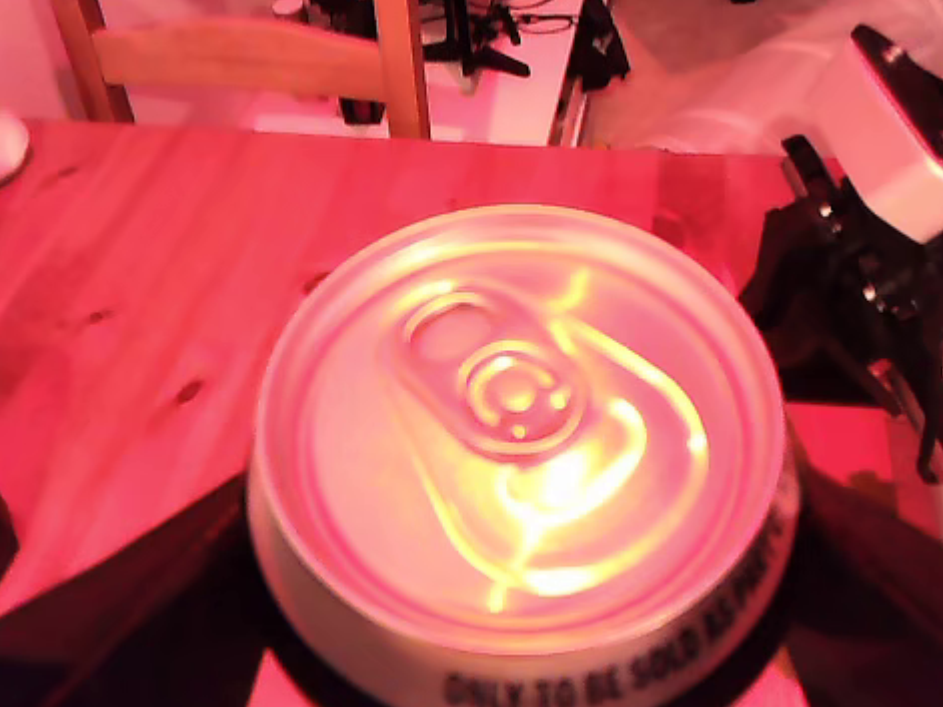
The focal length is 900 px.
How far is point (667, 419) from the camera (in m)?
0.091
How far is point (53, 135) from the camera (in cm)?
74.9
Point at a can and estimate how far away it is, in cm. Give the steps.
Position in the image: (525, 491)
Edge pixels: (249, 519), (783, 426)
Size in the image = sqrt((783 - 249)^2 + (519 - 426)^2) = 542 px
Actual size ≈ 5.5 cm
Depth = focal length * actual size / size in the image = 900 * 5.5 / 542 = 9.1 cm
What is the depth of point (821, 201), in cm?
35.8
